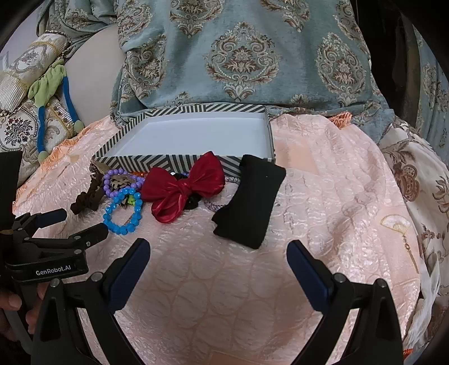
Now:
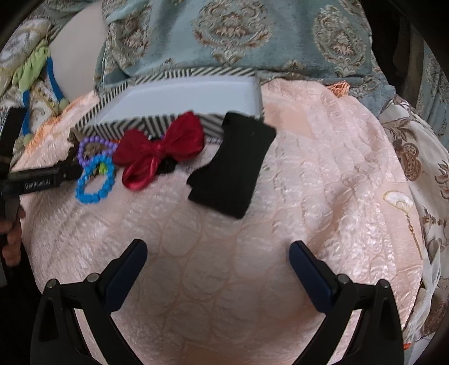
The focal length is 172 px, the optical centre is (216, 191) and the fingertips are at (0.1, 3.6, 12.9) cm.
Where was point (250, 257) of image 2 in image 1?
[265, 279]
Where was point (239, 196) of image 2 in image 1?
[255, 230]
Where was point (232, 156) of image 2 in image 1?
[249, 196]
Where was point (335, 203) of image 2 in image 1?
[335, 232]
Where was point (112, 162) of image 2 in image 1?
[141, 197]
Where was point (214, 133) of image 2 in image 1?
[232, 173]
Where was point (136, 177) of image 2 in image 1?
[164, 211]
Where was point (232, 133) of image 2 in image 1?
[249, 175]
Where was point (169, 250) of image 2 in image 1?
[197, 274]
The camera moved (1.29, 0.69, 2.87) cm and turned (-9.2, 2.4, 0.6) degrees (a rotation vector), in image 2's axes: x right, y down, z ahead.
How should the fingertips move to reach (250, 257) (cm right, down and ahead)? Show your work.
In image 1: (265, 279)
Lens distortion: too large to triangulate
Estimated depth ~ 11.4 cm
Right of the camera ~ 2.4 cm
Down from the camera ~ 4.6 cm
From the fingertips = (right, down, depth) - fingertips = (2.4, 4.6, 11.4) - (0.1, 3.6, 12.9) = (2.3, 1.0, -1.5) cm
Between the fingers? maybe
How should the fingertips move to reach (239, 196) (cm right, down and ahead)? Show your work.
In image 1: (255, 230)
Lens distortion: small
With the camera's turn undone = (255, 230) rotated by (9.2, -2.4, -0.6) degrees = (247, 201)
Disparity in x = 247 - 239 = 8 px, too small to triangulate
Estimated depth ~ 12.7 cm
Right of the camera = (x - centre x) * depth / focal length = (239 - 216) * 12.7 / 172 = 1.7 cm
Down from the camera = (y - centre y) * depth / focal length = (196 - 191) * 12.7 / 172 = 0.4 cm
From the fingertips = (right, down, depth) - fingertips = (1.7, 0.4, 12.7) - (0.1, 3.6, 12.9) = (1.6, -3.2, -0.2) cm
Between the fingers? no
